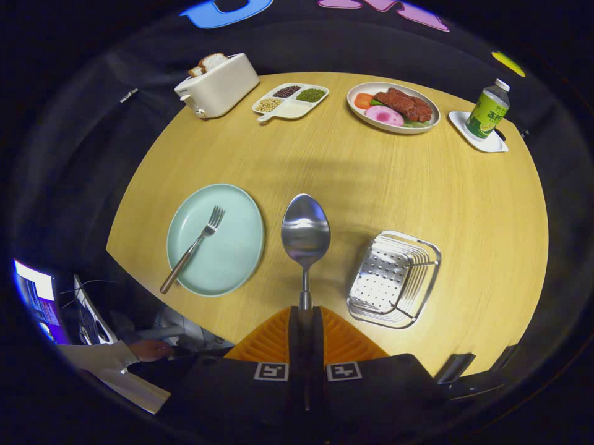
Input: Between the spoon at pixel (305, 232) and the plate at pixel (216, 247), which is at greater depth?
Output: plate
Input: Between pixel (405, 141) and pixel (208, 108), which is at greater depth?
Output: pixel (208, 108)
Input: Between the bare table at pixel (352, 178) and pixel (245, 362), which is at greater depth?
Output: bare table at pixel (352, 178)
